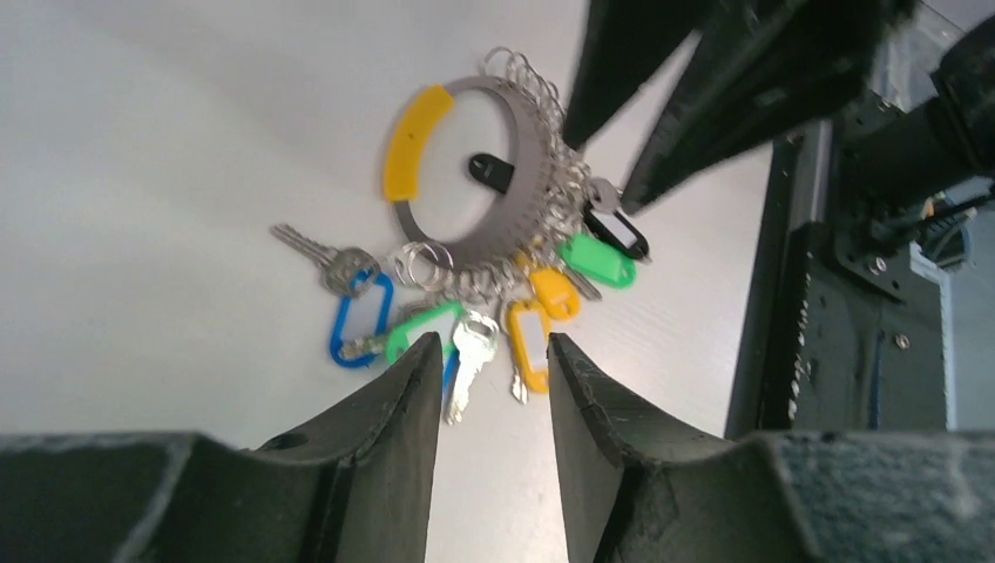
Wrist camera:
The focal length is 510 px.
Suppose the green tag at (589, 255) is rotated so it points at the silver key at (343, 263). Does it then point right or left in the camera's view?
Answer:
left
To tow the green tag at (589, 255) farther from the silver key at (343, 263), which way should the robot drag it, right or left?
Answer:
right
